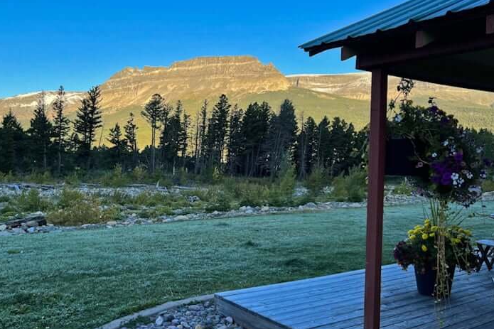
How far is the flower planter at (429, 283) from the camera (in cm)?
323.2
